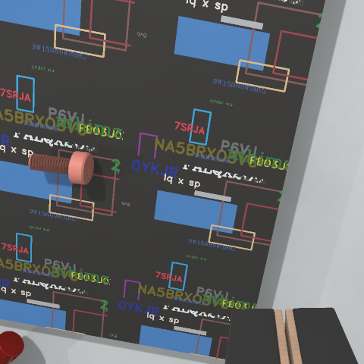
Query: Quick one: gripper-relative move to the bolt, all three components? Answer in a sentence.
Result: To land the fingertips on the bolt, translate the gripper 8.5 centimetres left, 0.5 centimetres up and 11.3 centimetres forward.
